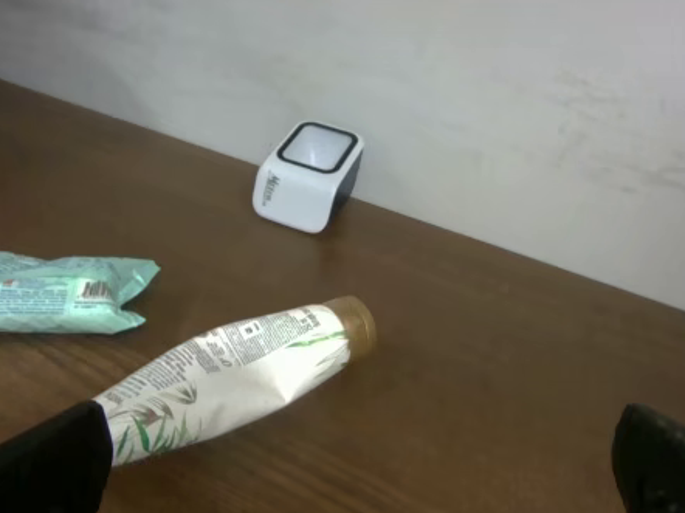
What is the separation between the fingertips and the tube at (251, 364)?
22.0 cm

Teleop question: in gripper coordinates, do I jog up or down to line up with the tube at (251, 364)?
down

